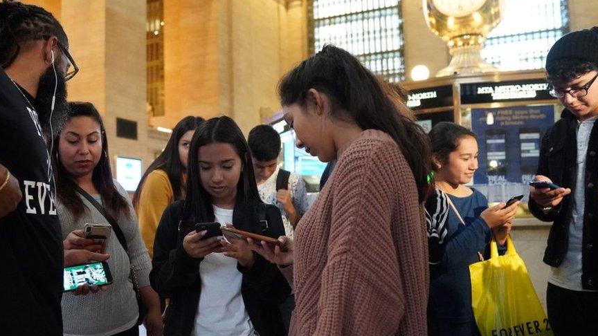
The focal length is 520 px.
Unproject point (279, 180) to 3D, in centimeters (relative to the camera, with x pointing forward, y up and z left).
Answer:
(395, -9, 14)

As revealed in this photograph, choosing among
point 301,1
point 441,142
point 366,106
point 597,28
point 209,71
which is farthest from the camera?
point 301,1

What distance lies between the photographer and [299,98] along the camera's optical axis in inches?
54.3

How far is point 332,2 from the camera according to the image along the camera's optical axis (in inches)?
1016

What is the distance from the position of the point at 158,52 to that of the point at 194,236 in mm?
21681

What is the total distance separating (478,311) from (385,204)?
4.86 ft

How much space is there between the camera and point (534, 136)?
4.50 meters

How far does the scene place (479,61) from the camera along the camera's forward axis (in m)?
6.01

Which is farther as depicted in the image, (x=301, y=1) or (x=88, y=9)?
(x=301, y=1)

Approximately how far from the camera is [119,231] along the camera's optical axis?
7.65 feet

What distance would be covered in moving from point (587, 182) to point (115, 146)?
14124 millimetres

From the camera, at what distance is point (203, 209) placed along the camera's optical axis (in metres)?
2.24

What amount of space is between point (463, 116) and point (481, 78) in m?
0.38

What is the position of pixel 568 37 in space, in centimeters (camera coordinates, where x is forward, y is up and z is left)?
(234, 59, -122)

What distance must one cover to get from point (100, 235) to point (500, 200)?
356cm

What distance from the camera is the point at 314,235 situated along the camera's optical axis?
123 cm

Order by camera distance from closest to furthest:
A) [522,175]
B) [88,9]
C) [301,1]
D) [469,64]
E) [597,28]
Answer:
[597,28] < [522,175] < [469,64] < [88,9] < [301,1]

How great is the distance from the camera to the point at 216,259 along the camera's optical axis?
2.19 meters

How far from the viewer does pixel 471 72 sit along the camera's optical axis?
519cm

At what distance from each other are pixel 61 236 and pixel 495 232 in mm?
1944

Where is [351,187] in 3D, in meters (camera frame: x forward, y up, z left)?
(1.16, -0.04, -0.12)

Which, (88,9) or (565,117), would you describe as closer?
(565,117)

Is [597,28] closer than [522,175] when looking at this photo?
Yes
